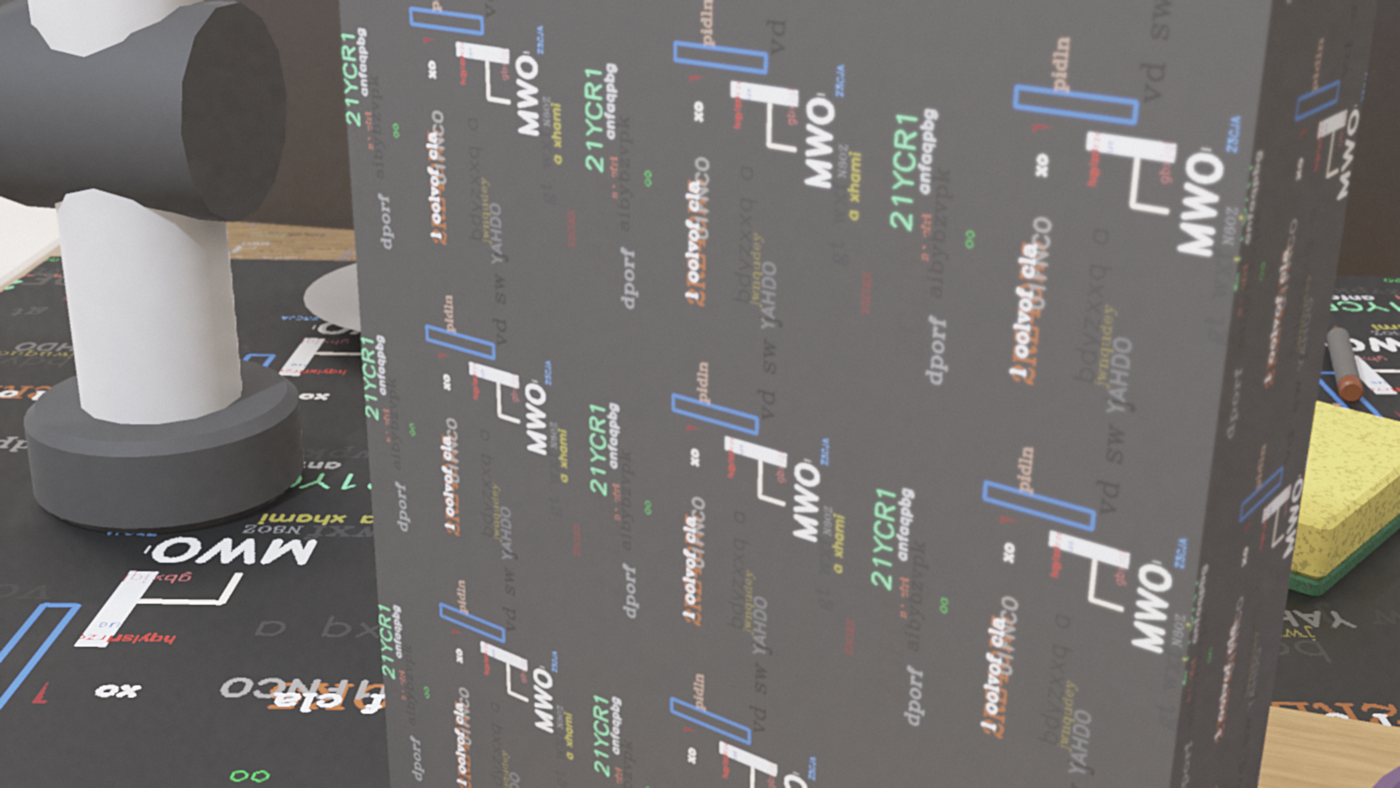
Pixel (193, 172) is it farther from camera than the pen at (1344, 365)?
nope
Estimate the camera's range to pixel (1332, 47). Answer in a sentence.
The range from the camera to pixel (1332, 47) is 0.25 m.
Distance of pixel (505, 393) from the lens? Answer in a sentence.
Relative to the camera, pixel (505, 393) sits at a depth of 0.34 m.
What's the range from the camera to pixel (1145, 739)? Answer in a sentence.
The camera is separated from pixel (1145, 739) by 0.27 m.
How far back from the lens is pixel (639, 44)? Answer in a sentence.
From where the picture was taken, pixel (639, 44) is about 0.30 m away.
